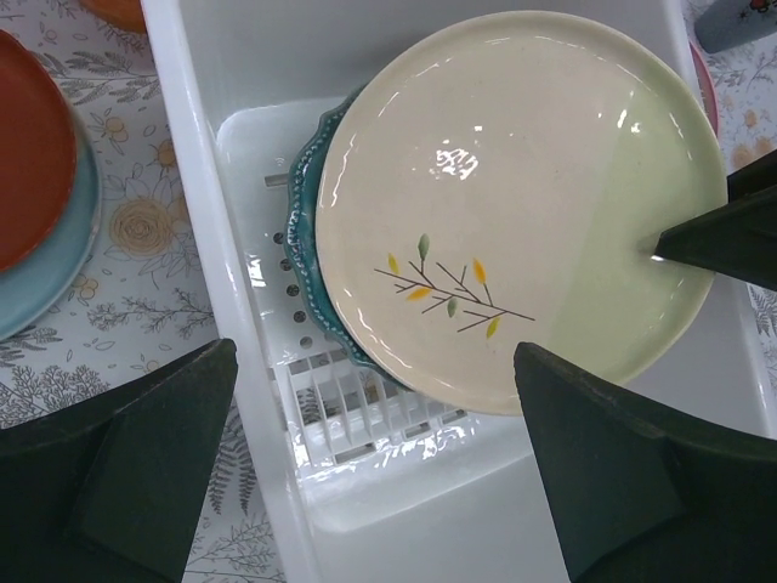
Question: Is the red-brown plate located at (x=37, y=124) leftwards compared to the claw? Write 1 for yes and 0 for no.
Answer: 1

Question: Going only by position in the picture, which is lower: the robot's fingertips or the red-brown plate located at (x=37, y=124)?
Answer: The robot's fingertips.

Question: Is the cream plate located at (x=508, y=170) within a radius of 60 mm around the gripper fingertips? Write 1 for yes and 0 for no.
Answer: 0

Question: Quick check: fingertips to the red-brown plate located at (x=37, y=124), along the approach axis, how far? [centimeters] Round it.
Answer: 18 cm.

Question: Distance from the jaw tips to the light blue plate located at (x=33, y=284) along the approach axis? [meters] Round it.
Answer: 0.11 m.

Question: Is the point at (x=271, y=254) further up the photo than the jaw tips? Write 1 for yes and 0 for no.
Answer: 1.

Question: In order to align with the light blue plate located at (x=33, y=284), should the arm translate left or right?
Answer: Left.

